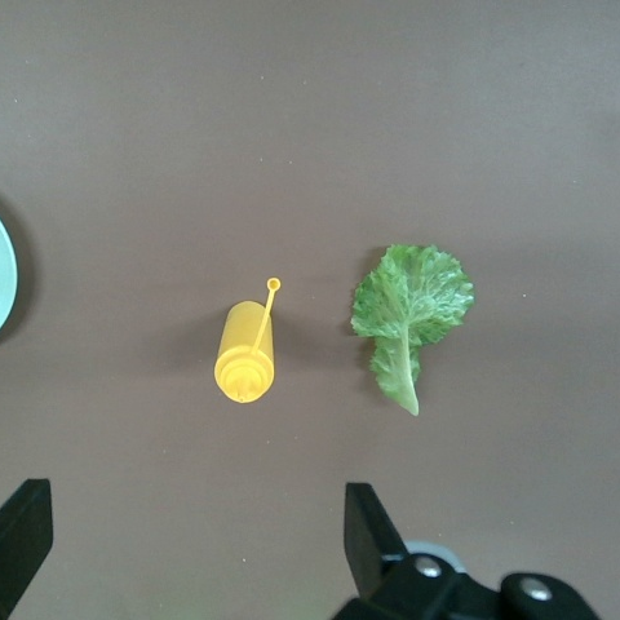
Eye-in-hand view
Seen from the camera, the green lettuce leaf at (407, 311) lies at a depth of 50.2 cm.
The separation between the fingertips and the yellow squeeze bottle at (244, 353) measures 23.0 cm.
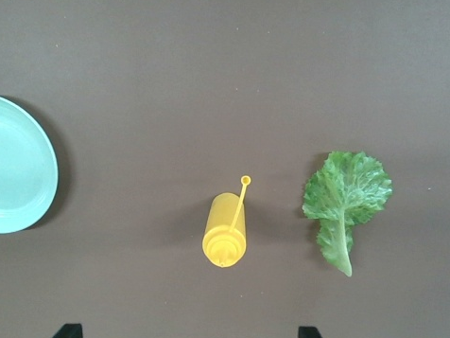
Seen from the camera, the green lettuce leaf at (342, 200) lies at a depth of 50.2 cm.
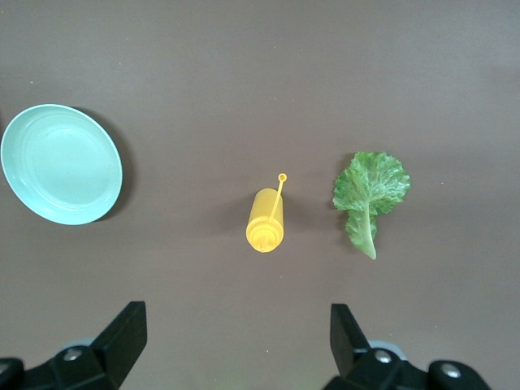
Seen from the camera, the lettuce at (370, 191) lies at a depth of 49.9 cm.
